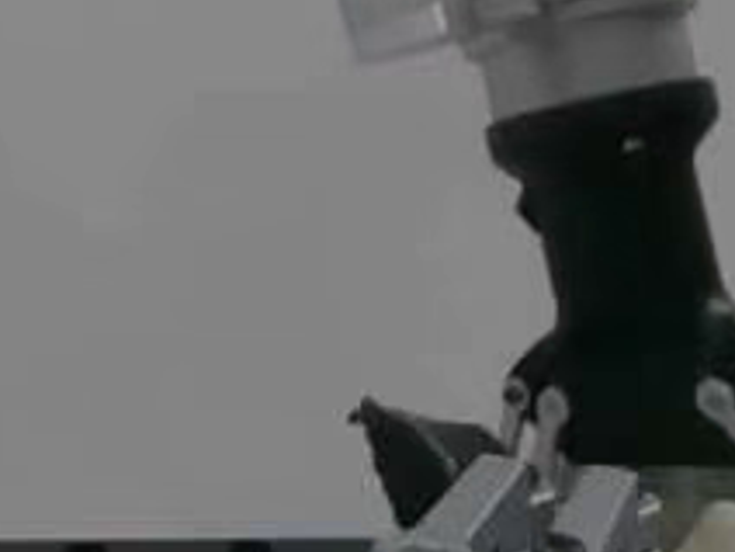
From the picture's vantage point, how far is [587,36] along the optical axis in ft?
1.140

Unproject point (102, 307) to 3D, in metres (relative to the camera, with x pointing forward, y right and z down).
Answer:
(0.653, -0.153, 0.019)

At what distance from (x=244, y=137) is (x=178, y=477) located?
0.201 m

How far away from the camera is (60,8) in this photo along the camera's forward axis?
0.649 meters

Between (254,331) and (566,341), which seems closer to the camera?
(566,341)

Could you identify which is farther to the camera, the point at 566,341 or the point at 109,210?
the point at 109,210

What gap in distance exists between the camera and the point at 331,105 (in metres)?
0.695

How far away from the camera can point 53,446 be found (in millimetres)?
644

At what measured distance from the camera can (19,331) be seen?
2.096 feet

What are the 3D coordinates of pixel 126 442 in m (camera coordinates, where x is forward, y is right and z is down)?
(0.655, -0.139, 0.096)

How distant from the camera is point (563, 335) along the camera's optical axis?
0.371 meters

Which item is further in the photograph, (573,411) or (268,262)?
(268,262)

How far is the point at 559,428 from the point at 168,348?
337 millimetres

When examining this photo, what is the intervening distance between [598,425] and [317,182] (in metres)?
0.354

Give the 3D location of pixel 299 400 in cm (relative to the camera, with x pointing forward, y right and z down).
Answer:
(68.3, -4.2, 7.2)

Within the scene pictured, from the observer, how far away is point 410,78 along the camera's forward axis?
711 millimetres

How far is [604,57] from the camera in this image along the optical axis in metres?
0.348

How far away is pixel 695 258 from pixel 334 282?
13.97 inches

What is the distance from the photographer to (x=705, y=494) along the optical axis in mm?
527

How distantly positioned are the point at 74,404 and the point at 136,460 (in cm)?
4.8

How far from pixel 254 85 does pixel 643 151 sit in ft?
1.204
